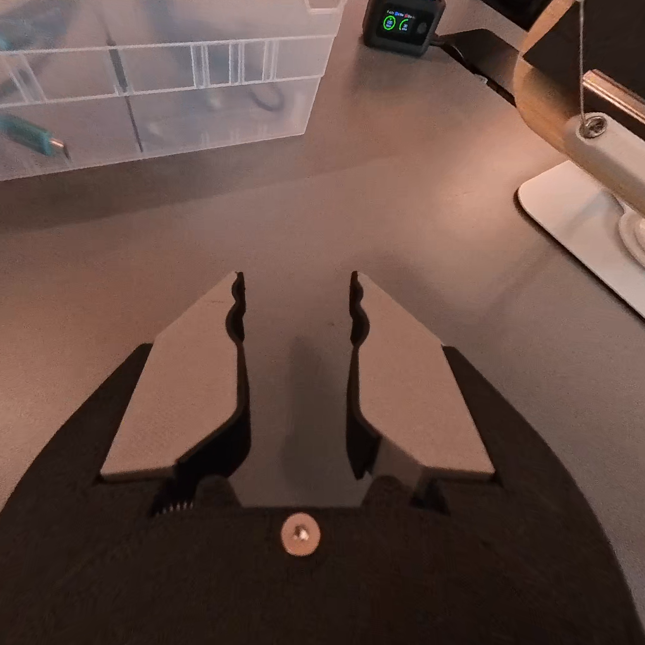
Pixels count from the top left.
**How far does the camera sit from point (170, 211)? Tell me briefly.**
Close to 21.9 centimetres.

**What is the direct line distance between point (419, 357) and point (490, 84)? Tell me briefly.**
Close to 45.3 centimetres.

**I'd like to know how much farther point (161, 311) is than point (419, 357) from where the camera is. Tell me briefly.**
Close to 9.6 centimetres.

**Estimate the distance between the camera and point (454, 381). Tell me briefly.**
Approximately 8.5 centimetres.

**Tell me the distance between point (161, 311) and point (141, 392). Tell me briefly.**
12.6 centimetres or so.

